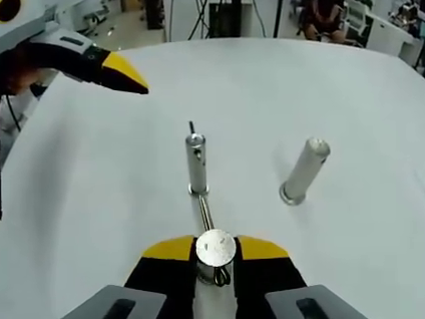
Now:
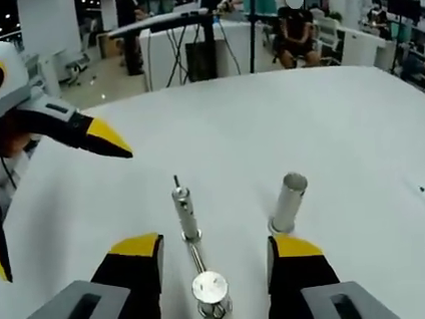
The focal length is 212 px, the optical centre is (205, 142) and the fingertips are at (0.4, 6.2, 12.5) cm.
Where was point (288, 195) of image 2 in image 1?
[308, 160]
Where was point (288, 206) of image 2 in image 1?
[304, 172]
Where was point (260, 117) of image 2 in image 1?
[282, 81]
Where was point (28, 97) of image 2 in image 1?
[42, 31]
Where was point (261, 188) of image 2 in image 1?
[276, 150]
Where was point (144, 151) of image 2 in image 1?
[161, 95]
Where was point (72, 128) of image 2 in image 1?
[87, 60]
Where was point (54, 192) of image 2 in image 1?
[60, 134]
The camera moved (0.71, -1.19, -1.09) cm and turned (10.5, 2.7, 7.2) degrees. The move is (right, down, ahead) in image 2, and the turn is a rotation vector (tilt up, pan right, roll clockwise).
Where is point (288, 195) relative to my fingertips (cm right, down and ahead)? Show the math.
Same point in image 1: (308, 160)
Lens distortion: too large to triangulate
Depth by eye ≈ 15.0 cm
Right of the camera ≈ 6.4 cm
Down from the camera ≈ 4.1 cm
From the fingertips = (right, down, depth) - fingertips = (6.4, 4.1, 15.0) - (0.4, 6.2, 12.5) = (6.0, -2.1, 2.5) cm
Between the fingers? no
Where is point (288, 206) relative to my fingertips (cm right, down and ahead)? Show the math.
Same point in image 1: (304, 172)
Lens distortion: too large to triangulate
Depth by eye ≈ 15.5 cm
Right of the camera ≈ 6.6 cm
Down from the camera ≈ 5.1 cm
From the fingertips = (right, down, depth) - fingertips = (6.6, 5.1, 15.5) - (0.4, 6.2, 12.5) = (6.2, -1.1, 3.0) cm
Between the fingers? no
